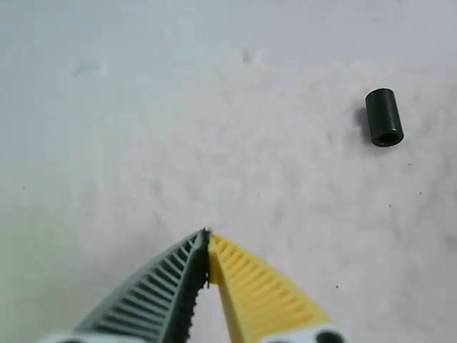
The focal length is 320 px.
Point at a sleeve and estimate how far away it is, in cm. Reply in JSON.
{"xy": [385, 118], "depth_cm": 19.8}
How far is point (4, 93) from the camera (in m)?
0.279
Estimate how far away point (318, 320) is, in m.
0.080
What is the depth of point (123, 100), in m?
0.257
